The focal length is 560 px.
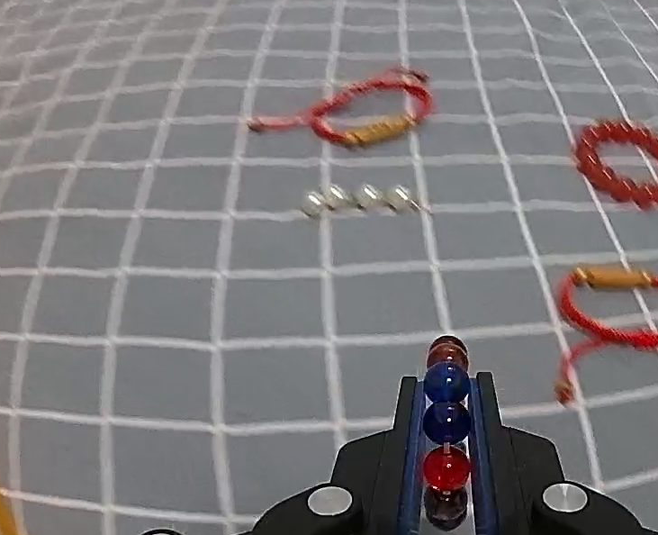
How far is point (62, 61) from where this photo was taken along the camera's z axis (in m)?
0.38

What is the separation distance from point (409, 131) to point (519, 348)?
0.15m

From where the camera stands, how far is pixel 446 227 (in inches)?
10.54

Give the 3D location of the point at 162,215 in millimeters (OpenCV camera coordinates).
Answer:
(-87, -26, 278)

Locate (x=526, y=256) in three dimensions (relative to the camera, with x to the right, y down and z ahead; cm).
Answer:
(9.4, -0.5, 25.5)

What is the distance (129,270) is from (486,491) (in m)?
0.22

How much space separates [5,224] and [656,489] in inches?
13.86

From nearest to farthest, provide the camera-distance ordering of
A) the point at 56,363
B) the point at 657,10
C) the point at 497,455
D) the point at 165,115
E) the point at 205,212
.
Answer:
1. the point at 497,455
2. the point at 56,363
3. the point at 205,212
4. the point at 165,115
5. the point at 657,10

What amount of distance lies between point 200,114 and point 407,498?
29.6cm

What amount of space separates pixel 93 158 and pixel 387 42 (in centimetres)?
21.7

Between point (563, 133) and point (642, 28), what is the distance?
0.705ft

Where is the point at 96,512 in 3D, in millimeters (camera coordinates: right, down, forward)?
(-98, 96, 194)

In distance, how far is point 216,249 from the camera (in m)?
0.27

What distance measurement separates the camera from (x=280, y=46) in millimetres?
374

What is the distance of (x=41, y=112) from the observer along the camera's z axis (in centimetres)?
34.1

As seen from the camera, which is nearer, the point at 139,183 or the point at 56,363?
the point at 56,363

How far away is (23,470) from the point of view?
203 mm

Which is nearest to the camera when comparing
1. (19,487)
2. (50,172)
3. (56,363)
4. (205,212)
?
(19,487)

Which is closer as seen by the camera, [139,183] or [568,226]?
[568,226]

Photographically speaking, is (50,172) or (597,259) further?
(50,172)

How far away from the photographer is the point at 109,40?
393 mm

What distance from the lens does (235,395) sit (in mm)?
222

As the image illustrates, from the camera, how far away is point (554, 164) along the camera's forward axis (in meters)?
0.30
